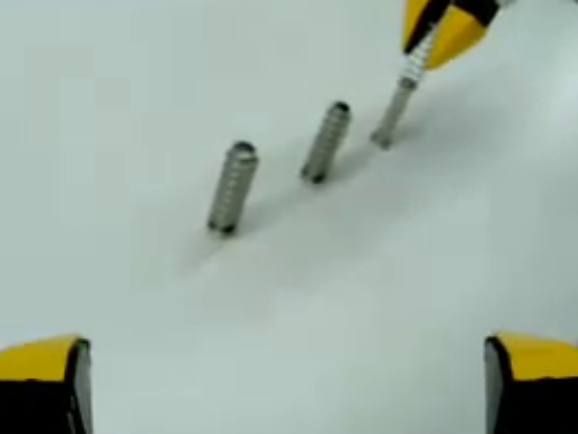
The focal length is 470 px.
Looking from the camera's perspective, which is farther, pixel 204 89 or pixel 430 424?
pixel 204 89

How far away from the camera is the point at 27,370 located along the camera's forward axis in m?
0.085

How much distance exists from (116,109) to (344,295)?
0.190 m

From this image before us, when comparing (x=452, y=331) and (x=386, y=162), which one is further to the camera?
(x=386, y=162)

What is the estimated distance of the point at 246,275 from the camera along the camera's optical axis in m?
0.241

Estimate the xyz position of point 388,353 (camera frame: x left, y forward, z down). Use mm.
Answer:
(-50, 232, 71)

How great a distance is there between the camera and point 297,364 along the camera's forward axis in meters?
0.215

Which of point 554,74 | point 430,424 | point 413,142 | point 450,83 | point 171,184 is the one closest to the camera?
point 430,424

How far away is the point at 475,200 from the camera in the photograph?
1.116 ft

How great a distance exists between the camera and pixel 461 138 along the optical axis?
1.304 ft

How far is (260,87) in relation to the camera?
0.362 metres

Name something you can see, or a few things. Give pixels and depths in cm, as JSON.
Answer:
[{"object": "pins", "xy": [233, 187], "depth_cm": 22.6}]

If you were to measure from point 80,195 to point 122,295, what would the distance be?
0.066 m

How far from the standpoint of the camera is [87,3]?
382 mm

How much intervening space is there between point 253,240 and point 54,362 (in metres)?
0.172

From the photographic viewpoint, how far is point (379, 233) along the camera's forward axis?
0.947 feet

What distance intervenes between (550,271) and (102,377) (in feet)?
0.971

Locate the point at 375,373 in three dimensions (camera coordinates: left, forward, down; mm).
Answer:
(-42, 222, 78)
